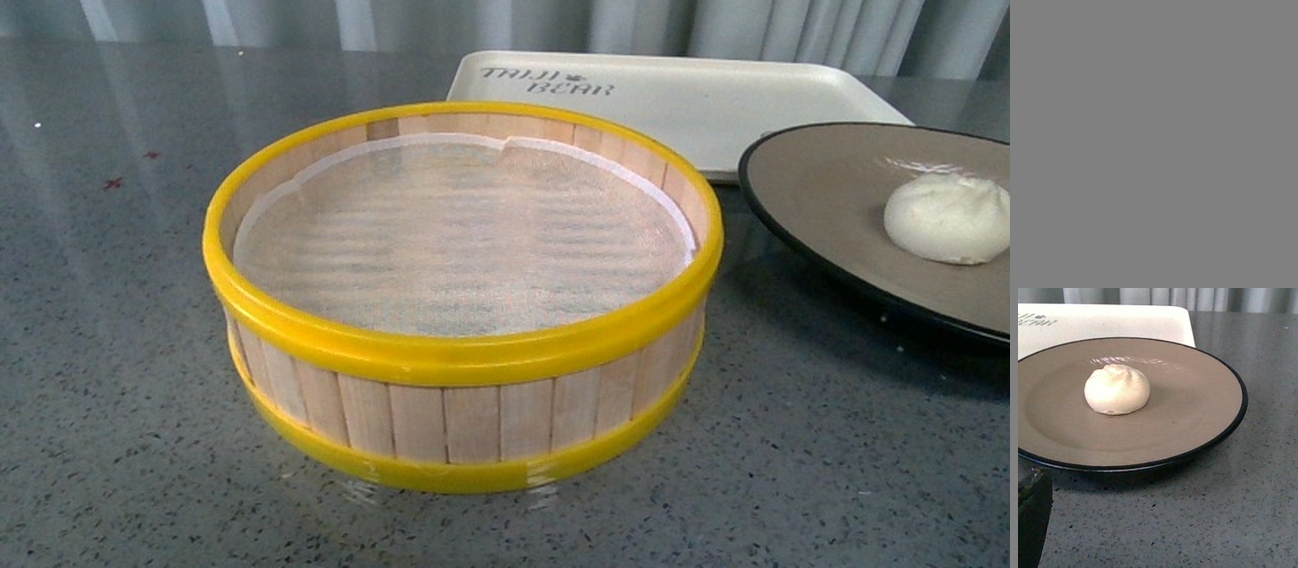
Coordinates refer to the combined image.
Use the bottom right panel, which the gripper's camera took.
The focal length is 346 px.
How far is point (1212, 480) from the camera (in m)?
0.27
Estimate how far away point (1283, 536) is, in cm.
22.6
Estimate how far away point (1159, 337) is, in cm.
54.4
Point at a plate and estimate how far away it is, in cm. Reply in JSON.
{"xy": [1190, 406], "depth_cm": 31.5}
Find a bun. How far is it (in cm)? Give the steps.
Location: (1116, 388)
Edge pixels: (1084, 389), (1149, 389)
Apparent span = 1149 − 1084 = 65 px
Actual span ≈ 5.8 cm
Distance = focal length × actual span / apparent span = 346 × 5.8 / 65 = 30.9 cm
